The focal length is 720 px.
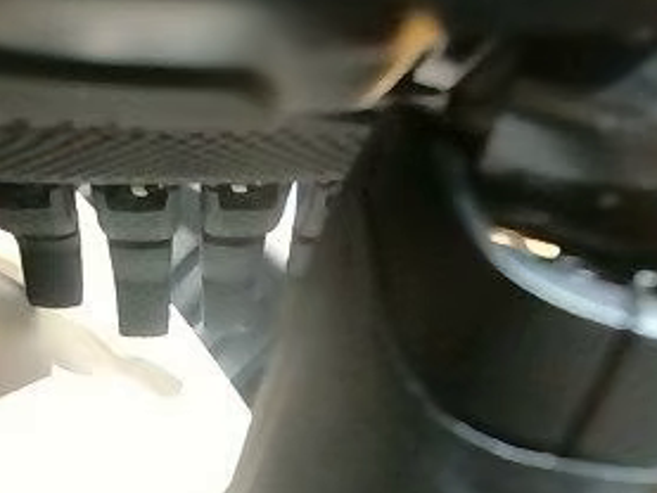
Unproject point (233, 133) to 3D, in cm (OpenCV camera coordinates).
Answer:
(-0.9, -1.0, 7.0)

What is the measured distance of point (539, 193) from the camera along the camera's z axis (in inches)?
2.38

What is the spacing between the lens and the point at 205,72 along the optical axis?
0.06 m

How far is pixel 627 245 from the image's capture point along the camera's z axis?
6.1 cm

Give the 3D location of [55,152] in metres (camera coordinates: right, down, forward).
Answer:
(-0.029, -0.010, 0.075)

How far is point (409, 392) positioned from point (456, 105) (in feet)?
0.07

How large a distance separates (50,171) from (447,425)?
0.05 metres

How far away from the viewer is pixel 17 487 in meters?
0.10

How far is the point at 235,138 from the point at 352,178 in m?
0.01

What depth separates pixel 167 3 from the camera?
0.05 metres

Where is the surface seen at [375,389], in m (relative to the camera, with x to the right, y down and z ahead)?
(0.004, 0.012, 0.060)

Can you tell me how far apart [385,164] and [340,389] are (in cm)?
1.9

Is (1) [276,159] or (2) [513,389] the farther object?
(1) [276,159]

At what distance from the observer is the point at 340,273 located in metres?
0.06

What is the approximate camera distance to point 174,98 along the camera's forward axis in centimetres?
6.1

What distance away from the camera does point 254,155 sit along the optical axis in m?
0.07

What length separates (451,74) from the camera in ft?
0.20
